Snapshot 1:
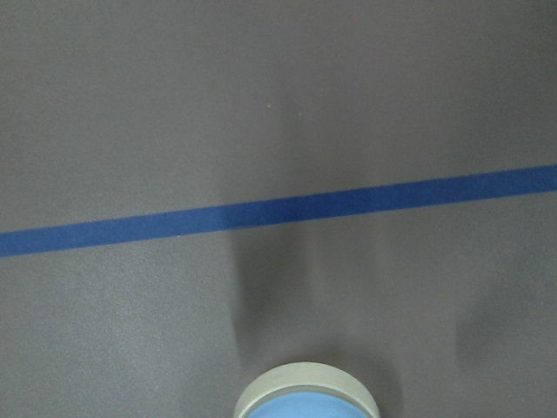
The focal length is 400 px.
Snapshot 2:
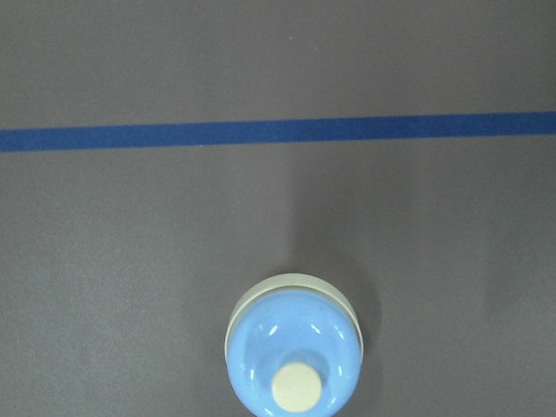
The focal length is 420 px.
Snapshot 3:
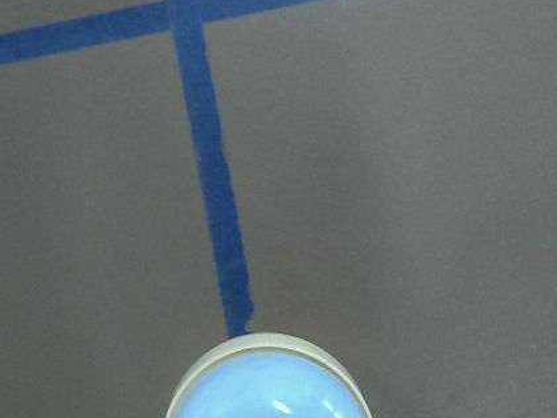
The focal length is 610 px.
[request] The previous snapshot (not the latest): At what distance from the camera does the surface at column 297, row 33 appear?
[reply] 19.9 cm.
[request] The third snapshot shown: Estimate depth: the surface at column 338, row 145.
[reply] 19.7 cm.
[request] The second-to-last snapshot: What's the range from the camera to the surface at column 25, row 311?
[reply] 22.4 cm.
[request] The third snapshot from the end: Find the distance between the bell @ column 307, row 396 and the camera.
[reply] 16.5 cm.
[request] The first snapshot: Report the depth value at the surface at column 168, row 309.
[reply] 18.1 cm.
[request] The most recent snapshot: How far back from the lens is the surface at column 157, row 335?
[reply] 19.5 cm.
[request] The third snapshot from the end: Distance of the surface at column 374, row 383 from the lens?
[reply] 18.6 cm.
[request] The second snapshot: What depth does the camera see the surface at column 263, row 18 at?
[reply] 19.9 cm.
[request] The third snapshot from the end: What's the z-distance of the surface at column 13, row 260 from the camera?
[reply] 17.8 cm.
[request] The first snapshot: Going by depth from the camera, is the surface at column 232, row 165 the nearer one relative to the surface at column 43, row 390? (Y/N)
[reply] Y.
